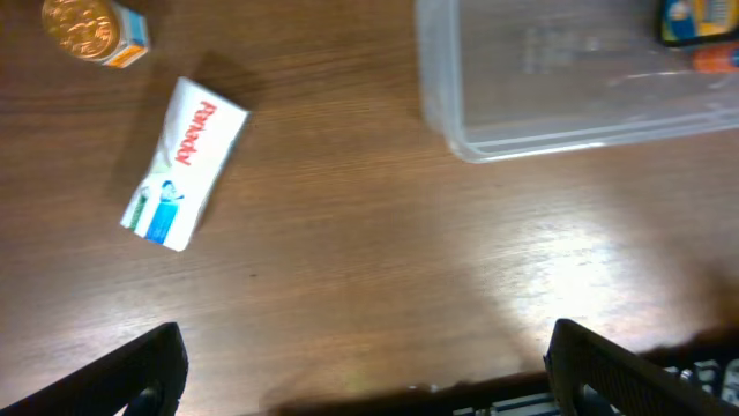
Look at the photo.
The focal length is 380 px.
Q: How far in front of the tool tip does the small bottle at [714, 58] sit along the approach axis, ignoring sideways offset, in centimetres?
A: About 27 cm, forward only.
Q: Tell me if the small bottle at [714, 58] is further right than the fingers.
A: yes
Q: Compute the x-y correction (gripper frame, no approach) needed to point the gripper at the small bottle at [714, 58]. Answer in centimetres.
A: Move the gripper 29 cm to the right and 5 cm up.
